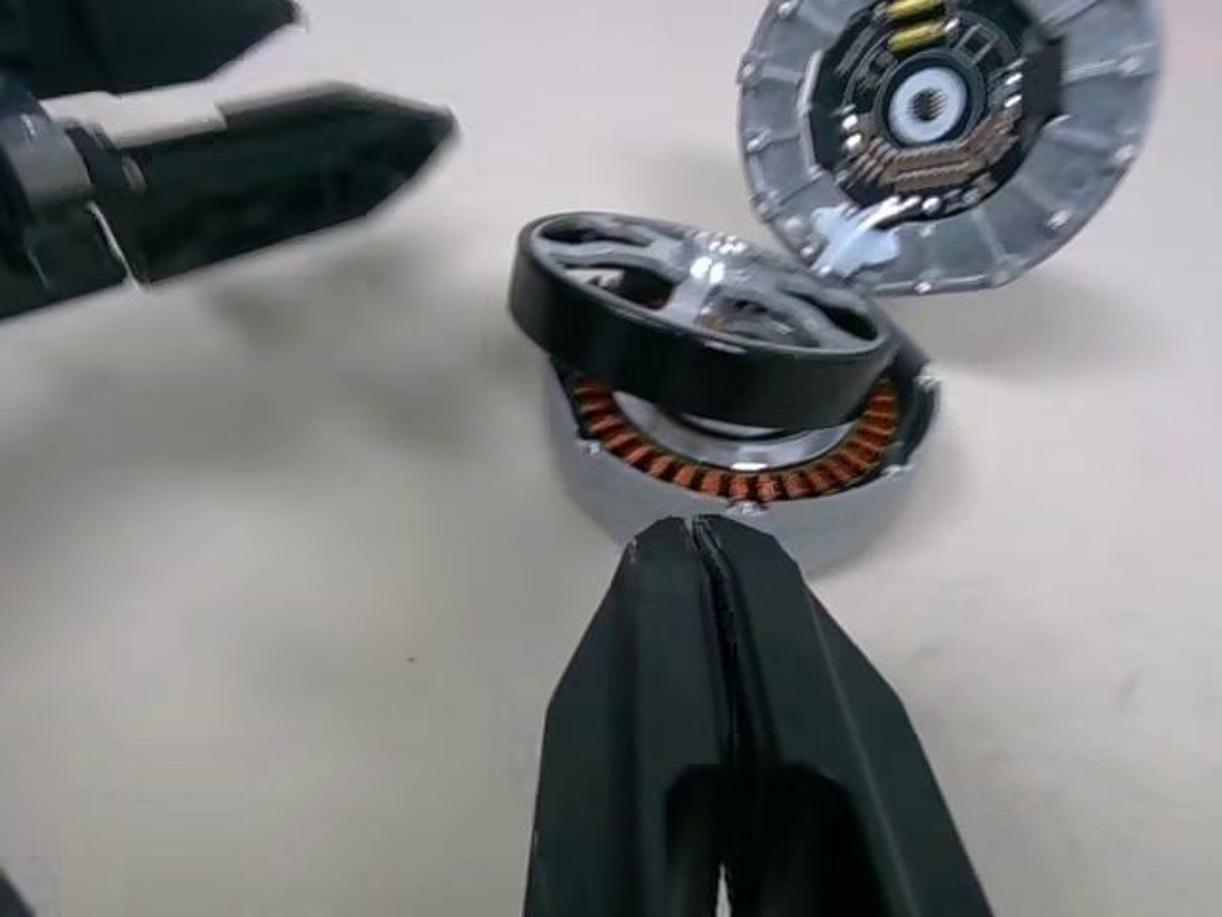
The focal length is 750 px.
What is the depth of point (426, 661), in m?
0.15
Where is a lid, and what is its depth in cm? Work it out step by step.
Position in the image: (936, 142)
Edge pixels: (741, 147), (1140, 147)
Span in the image = 1140 - 741 = 399 px
Actual span ≈ 8.9 cm
Distance = focal length × actual span / span in the image = 750 × 8.9 / 399 = 16.7 cm
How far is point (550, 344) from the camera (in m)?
0.15
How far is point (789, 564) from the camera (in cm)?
7.9
